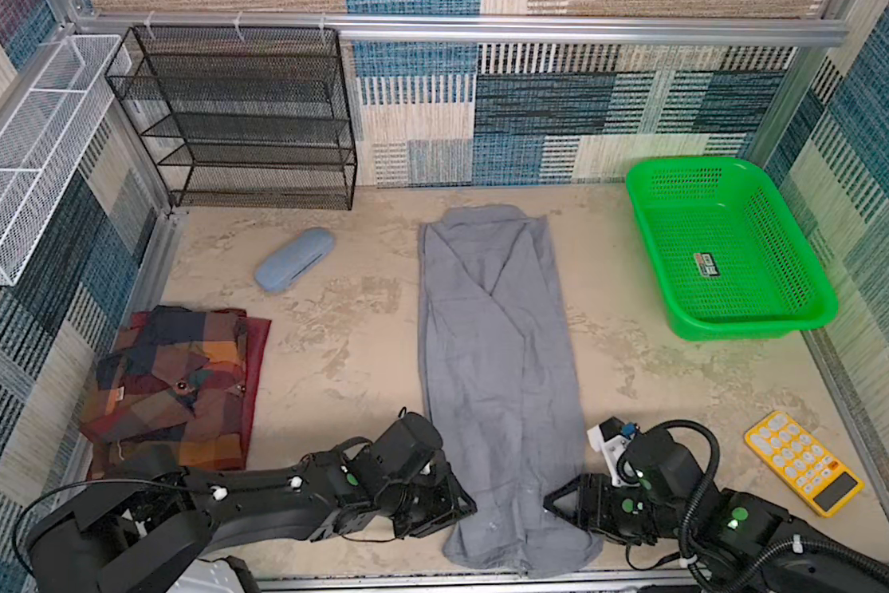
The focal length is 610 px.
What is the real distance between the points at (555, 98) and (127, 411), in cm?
88.2
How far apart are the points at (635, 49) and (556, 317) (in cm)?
48.4
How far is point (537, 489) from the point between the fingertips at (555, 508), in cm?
3.3
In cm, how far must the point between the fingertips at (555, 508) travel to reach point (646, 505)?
15.1
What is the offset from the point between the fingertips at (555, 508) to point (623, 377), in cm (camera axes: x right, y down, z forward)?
14.0, -14.7, 14.6
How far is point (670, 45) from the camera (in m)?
1.04
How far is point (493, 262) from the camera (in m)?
1.10
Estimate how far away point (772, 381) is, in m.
0.96
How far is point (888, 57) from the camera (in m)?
0.88
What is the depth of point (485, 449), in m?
0.88
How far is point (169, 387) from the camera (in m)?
0.90
